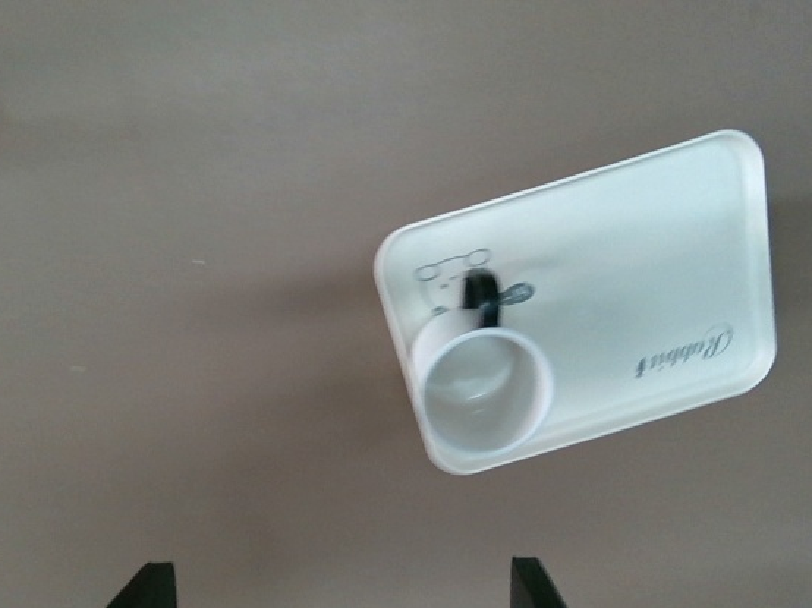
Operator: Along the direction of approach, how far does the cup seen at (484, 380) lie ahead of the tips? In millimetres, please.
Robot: 312 mm ahead.
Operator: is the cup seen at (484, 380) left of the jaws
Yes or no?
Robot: No.
